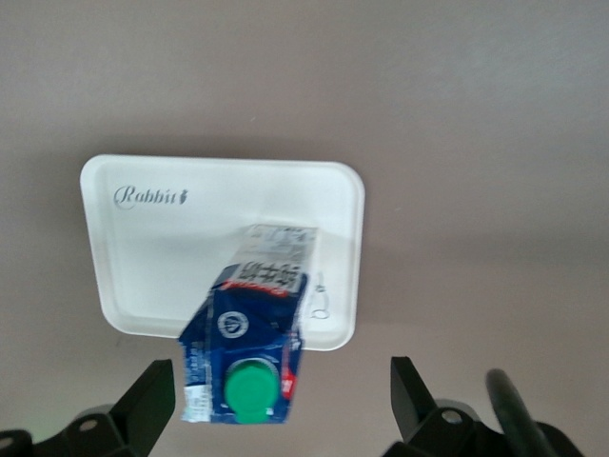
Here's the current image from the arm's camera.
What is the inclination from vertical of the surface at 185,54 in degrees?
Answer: 90
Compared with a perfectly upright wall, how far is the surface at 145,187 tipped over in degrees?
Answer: 89
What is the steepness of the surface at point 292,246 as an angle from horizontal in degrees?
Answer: 90
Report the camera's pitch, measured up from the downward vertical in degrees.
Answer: 19
